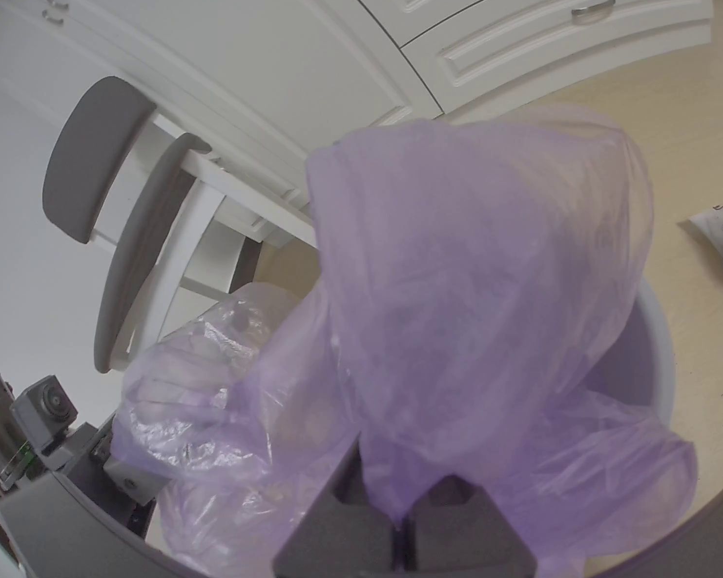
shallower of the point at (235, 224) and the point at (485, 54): the point at (485, 54)
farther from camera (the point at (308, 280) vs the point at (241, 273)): the point at (241, 273)
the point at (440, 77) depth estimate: 40.1 centimeters
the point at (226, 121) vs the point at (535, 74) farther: the point at (226, 121)
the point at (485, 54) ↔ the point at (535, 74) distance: 13.1 centimeters
